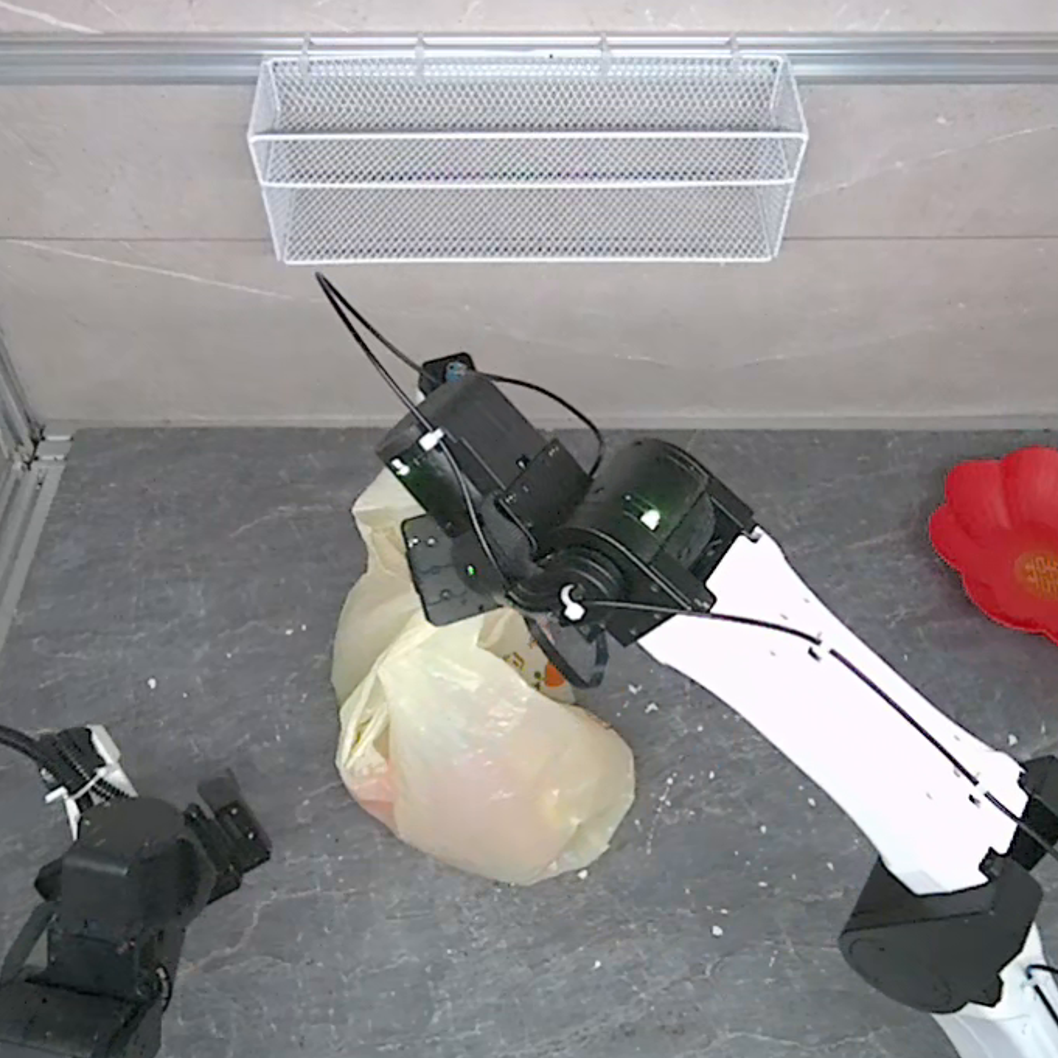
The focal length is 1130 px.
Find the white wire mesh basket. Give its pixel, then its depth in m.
(701, 171), 0.898 m
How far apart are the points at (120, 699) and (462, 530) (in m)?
0.595
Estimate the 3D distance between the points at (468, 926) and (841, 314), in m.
0.705
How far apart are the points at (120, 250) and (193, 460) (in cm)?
22.9
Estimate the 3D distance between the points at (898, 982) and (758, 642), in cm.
21.0
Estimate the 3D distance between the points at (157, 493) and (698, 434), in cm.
57.6
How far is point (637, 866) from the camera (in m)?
0.916
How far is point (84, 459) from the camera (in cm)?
120.8
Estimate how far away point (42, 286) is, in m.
1.120
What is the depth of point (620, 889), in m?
0.907
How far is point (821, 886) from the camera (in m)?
0.911
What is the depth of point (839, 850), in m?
0.931
